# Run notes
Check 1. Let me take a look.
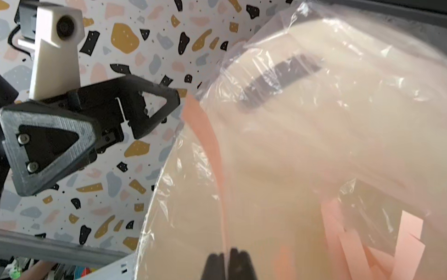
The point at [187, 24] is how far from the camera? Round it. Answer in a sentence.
Seen from the camera, the point at [187, 24] lies at a depth of 28 in.

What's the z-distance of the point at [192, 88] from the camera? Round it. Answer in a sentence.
From the look of it, the point at [192, 88] is 31 in from the camera.

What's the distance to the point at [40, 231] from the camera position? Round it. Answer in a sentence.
The range from the camera to the point at [40, 231] is 30 in.

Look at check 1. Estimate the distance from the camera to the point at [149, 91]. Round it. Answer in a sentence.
Seen from the camera, the point at [149, 91] lies at a depth of 13 in.

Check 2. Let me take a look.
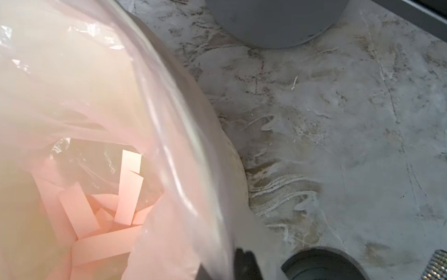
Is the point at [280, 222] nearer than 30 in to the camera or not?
yes

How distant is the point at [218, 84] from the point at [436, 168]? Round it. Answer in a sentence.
The point at [436, 168] and the point at [218, 84] are 10 in apart.

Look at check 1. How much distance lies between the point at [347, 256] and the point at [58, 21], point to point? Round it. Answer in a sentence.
The point at [347, 256] and the point at [58, 21] sit about 13 in from each other.

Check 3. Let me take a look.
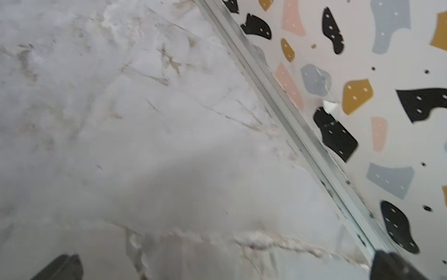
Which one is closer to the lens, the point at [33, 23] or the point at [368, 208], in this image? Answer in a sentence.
Of the point at [368, 208] and the point at [33, 23], the one nearer the lens is the point at [33, 23].

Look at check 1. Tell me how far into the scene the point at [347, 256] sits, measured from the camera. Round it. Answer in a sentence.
The camera is separated from the point at [347, 256] by 13 in.

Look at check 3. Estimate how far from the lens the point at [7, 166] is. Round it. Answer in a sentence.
The camera depth at the point at [7, 166] is 7 in.

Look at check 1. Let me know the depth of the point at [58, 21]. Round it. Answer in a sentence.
Looking through the camera, the point at [58, 21] is about 11 in away.

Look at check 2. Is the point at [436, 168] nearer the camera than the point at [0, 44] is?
no

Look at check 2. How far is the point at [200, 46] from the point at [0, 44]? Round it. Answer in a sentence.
The segment joining the point at [200, 46] and the point at [0, 44] has a length of 11 in.

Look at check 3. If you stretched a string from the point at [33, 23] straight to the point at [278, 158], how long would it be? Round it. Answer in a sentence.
As the crow flies, the point at [33, 23] to the point at [278, 158] is 9 in.

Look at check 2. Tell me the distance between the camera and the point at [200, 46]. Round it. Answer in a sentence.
The point at [200, 46] appears at a camera distance of 16 in.

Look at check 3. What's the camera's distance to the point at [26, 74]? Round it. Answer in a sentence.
Measured from the camera, the point at [26, 74] is 9 in away.

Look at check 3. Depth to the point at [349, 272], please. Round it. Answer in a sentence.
The camera depth at the point at [349, 272] is 9 in.

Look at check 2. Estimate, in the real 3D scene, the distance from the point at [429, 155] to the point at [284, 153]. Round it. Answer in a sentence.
The distance separating the point at [429, 155] and the point at [284, 153] is roughly 6 in.

